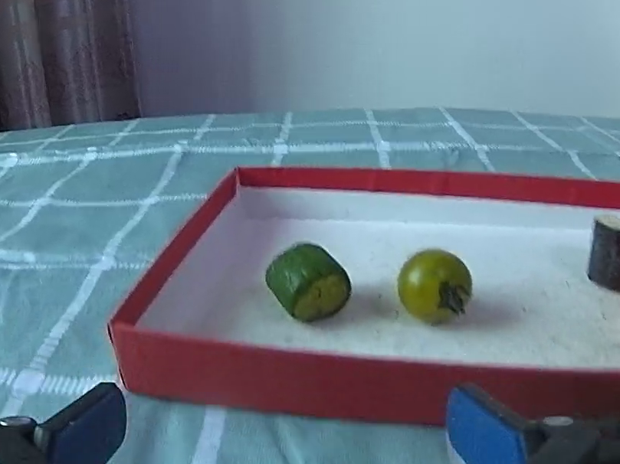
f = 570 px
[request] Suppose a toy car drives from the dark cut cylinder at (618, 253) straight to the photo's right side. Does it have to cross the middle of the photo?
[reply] No
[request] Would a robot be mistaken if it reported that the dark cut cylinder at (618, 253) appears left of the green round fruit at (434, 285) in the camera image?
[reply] Yes
